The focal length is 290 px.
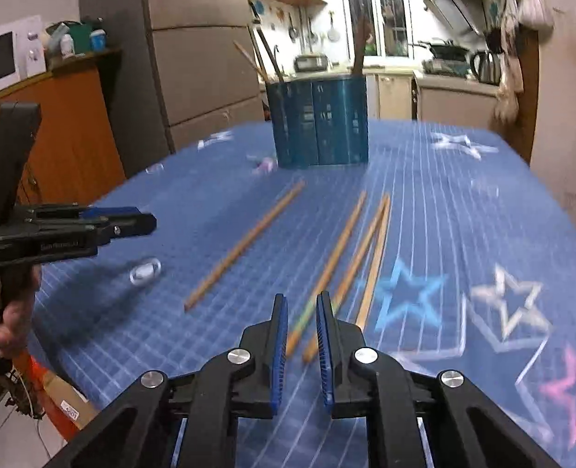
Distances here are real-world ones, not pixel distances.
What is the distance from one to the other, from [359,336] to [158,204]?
1.278 feet

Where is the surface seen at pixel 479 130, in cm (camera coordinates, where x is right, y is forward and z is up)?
(47.2, 55.5, 25.3)

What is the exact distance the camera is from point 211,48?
890 mm

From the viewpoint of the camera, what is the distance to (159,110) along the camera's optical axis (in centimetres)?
82.4

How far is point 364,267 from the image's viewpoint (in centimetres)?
22.7

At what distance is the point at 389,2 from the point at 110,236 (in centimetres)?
368.9

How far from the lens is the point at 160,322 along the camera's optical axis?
204mm

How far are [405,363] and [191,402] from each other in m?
0.14

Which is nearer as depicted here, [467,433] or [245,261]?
[467,433]

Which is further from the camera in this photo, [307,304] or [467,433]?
[307,304]

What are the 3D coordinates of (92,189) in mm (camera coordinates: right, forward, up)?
(-704, 842, 154)

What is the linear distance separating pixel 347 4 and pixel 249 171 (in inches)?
132.42

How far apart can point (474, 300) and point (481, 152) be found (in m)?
0.39

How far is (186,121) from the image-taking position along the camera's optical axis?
895mm

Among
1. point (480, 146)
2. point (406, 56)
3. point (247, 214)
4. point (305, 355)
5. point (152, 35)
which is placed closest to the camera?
point (305, 355)

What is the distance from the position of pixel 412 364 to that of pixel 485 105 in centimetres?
155.7

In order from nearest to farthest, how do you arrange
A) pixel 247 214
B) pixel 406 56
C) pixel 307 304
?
pixel 307 304 → pixel 247 214 → pixel 406 56

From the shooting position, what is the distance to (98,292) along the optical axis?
0.24m

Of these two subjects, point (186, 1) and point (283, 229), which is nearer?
point (283, 229)

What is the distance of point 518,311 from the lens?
0.503 ft

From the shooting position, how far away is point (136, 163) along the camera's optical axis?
1033 mm

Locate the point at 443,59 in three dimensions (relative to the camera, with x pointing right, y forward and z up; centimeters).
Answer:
(108.4, 150.9, 122.5)

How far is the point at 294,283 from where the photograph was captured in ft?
0.74
